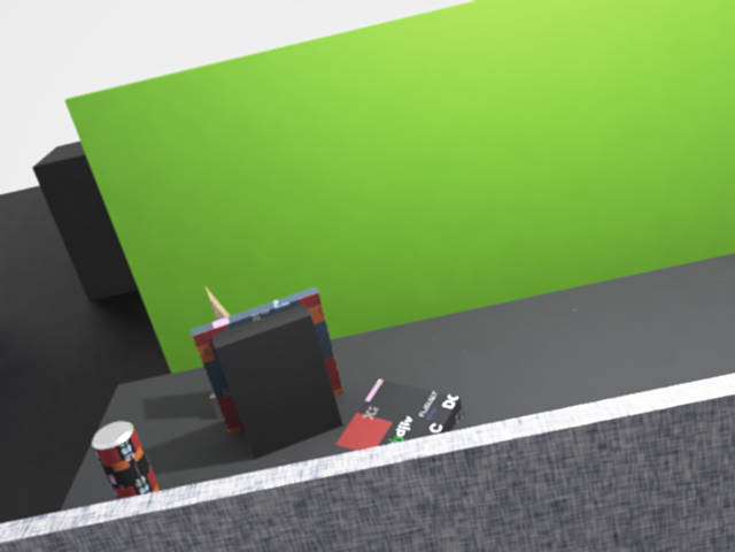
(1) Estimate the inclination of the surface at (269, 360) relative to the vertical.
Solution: roughly 0°
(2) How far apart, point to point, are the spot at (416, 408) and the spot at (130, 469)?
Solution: roughly 381 mm
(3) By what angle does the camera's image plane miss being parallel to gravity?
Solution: roughly 25°
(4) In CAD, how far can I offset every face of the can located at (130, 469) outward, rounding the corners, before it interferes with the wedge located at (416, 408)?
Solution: roughly 238 mm
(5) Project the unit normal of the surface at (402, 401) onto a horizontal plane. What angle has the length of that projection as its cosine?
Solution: roughly 75°
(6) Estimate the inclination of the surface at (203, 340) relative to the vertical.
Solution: roughly 12°
